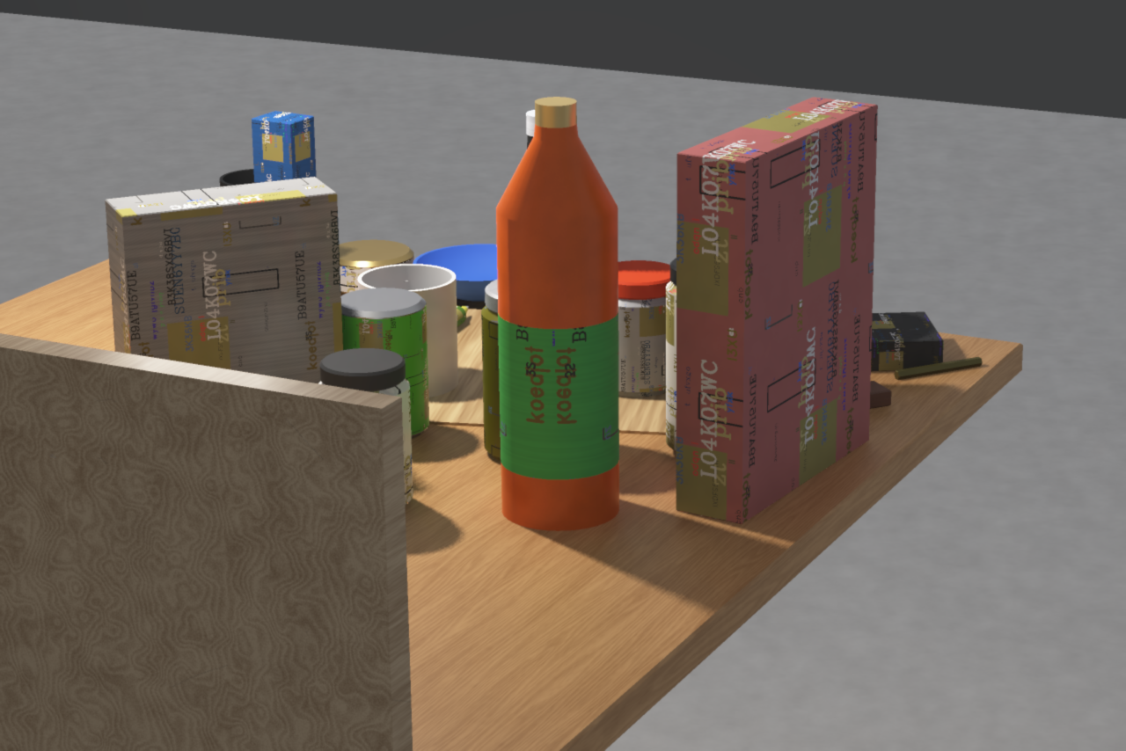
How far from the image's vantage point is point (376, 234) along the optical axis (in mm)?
5800

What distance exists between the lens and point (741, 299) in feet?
6.346

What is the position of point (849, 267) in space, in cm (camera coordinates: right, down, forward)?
(22.0, -8.3, 207.4)

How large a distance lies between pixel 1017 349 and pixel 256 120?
2.346 feet

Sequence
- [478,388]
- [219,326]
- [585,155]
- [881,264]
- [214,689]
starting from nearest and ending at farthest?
[214,689] < [585,155] < [219,326] < [478,388] < [881,264]

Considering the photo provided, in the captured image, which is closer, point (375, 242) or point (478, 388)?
point (478, 388)

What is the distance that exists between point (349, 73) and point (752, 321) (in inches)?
217.89

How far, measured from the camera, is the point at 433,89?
717.7 cm

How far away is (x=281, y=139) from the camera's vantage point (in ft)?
8.037

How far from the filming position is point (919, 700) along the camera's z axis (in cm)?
356.4

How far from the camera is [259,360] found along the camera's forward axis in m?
2.097

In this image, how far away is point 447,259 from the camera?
8.494 ft

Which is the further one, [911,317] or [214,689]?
[911,317]

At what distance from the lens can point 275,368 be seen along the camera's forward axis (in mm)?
2105

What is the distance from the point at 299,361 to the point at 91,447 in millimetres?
657

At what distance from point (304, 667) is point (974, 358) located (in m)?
1.038

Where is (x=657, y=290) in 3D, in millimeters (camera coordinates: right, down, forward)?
(78, -70, 2230)

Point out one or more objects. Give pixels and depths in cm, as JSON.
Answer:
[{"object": "box", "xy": [773, 304], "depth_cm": 197.4}]
